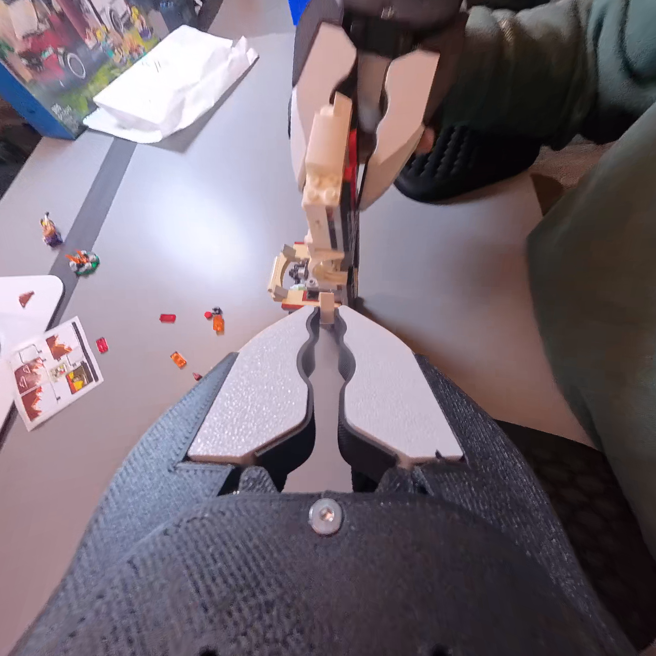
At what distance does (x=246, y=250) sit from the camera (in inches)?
13.39

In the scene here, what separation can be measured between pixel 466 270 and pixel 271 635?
322 mm

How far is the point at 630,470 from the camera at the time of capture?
0.188m

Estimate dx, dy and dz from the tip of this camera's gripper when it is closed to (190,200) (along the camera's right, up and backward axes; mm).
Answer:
(-191, 168, -238)

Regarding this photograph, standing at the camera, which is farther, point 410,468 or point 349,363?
point 349,363

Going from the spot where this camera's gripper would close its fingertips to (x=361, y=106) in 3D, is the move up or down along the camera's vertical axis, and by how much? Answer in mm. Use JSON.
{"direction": "up", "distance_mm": 149}

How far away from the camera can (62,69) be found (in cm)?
42.2

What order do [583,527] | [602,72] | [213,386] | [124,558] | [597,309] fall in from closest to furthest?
[124,558] → [213,386] → [583,527] → [597,309] → [602,72]

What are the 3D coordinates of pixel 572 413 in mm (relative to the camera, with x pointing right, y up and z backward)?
(209, -74, -236)

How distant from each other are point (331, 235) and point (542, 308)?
0.241 m

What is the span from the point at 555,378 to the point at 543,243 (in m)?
0.133

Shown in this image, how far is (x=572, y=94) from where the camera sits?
285 millimetres

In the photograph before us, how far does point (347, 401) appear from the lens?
0.077 metres

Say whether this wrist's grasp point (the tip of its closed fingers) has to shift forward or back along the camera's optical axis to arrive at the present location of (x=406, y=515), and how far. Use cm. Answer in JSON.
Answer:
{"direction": "back", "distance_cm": 9.4}

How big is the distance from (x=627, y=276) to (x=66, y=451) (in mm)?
506

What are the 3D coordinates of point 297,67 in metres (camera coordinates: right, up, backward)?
(-0.017, 0.150, -0.159)

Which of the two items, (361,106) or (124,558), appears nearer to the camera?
(124,558)

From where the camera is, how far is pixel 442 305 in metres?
0.286

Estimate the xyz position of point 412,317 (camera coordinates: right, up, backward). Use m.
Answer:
(0.088, 0.011, -0.284)

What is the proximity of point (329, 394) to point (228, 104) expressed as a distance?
0.508 m

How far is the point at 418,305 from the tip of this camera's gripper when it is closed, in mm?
173

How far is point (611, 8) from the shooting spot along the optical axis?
0.814 ft

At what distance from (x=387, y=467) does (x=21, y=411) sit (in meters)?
0.400

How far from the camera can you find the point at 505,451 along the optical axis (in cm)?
6.5

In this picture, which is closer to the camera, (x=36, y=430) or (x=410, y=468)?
(x=410, y=468)

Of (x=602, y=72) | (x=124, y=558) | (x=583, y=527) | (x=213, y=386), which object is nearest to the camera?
(x=124, y=558)

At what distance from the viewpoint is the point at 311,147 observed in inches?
4.81
